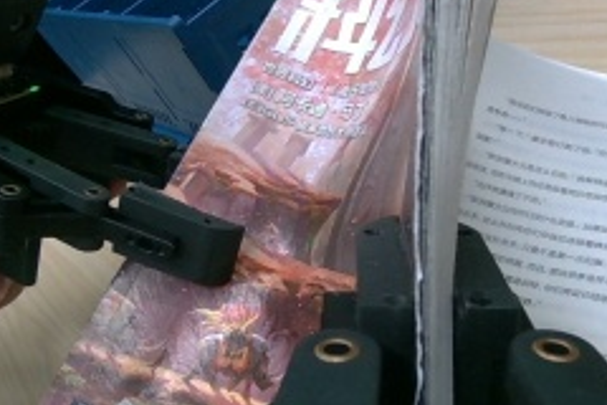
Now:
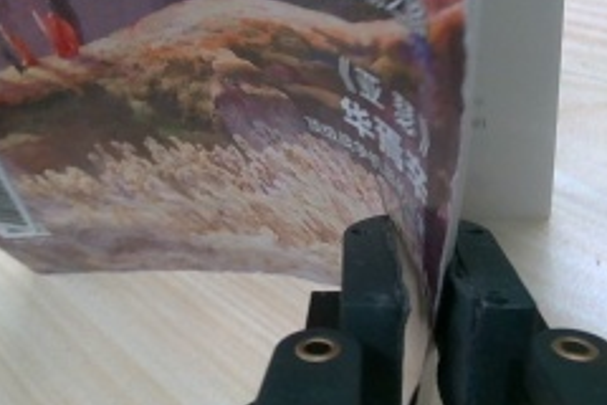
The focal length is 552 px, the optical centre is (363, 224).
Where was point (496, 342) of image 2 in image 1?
on the gripper
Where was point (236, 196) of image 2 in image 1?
hidden
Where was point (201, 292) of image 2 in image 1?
hidden
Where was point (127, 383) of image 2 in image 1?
out of view
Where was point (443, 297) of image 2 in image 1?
on the gripper
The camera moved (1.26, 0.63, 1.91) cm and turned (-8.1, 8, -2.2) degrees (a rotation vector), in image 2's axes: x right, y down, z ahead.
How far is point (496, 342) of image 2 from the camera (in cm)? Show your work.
Match in image 1: it moves with the camera, so can't triangulate
Depth ≈ 7.3 cm
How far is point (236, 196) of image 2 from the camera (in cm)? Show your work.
Match in image 1: hidden, so can't triangulate
Depth ≈ 12.7 cm
